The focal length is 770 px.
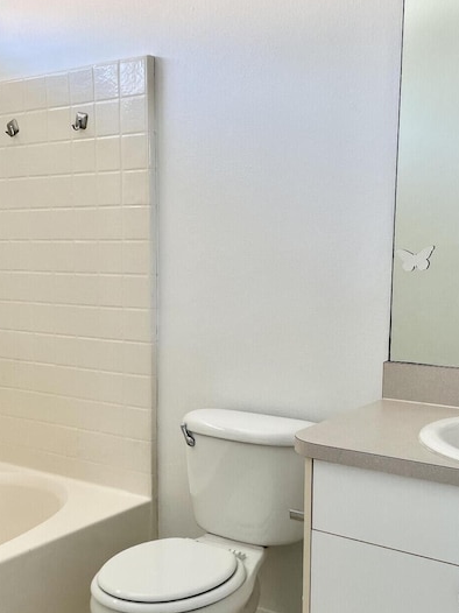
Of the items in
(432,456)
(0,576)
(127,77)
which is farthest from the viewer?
(127,77)

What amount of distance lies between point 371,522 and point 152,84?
1.63 meters

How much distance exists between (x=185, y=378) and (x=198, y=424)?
344 mm

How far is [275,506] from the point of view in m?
2.19

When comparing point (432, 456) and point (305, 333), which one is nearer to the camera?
point (432, 456)

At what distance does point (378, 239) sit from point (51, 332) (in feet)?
4.33

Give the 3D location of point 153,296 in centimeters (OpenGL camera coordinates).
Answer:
(-26, 3, -264)

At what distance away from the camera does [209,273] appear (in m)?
2.53

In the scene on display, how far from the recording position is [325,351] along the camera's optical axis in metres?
2.32

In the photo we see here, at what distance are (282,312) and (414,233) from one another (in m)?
0.48

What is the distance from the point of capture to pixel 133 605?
182 cm

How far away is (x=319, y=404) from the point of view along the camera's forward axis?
2.34 metres

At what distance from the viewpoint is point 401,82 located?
7.01ft

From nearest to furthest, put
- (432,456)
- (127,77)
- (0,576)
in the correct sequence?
(432,456) < (0,576) < (127,77)

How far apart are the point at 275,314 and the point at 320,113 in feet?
1.97

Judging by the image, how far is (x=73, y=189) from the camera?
9.12 feet

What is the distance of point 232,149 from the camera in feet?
8.08

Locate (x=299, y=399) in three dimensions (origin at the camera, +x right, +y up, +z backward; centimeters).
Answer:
(22, -29, -238)

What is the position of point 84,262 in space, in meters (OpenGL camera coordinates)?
(-0.52, 0.15, -2.78)

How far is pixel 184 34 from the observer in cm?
253

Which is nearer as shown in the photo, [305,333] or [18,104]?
[305,333]

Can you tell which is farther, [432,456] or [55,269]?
[55,269]

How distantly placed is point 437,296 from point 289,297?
0.46 m
